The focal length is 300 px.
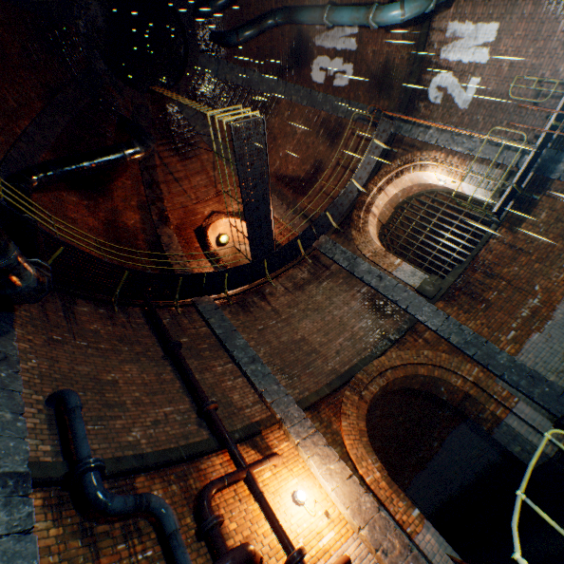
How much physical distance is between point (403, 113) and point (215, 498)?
13158 millimetres

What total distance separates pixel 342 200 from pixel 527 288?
271 inches

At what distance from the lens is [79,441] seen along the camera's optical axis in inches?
164

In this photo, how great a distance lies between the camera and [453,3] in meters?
9.13

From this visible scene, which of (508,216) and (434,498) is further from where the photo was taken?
(434,498)

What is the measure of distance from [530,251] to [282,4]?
12779 mm

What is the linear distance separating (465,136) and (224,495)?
470 inches

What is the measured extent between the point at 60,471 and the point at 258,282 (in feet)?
27.6

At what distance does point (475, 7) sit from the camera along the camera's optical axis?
875 centimetres

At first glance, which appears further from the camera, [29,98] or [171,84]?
[171,84]

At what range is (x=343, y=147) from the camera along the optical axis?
43.8 feet

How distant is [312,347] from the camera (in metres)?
9.59

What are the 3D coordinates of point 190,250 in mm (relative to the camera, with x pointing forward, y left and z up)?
(12491, 3710, 1289)

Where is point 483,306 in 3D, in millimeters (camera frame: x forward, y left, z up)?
(9006, -6112, -736)

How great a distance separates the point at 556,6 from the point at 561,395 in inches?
381

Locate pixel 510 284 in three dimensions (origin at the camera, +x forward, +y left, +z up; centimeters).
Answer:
(883, -680, -7)

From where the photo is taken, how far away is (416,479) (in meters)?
13.9

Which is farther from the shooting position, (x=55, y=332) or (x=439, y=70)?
(x=439, y=70)

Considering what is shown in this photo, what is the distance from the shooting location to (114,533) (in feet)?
12.9

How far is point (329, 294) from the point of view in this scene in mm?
11130

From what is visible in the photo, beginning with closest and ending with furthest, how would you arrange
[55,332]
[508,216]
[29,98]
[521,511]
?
[55,332], [521,511], [508,216], [29,98]

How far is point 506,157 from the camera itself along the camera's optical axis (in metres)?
9.04

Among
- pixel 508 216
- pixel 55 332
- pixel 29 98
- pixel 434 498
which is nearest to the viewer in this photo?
pixel 55 332
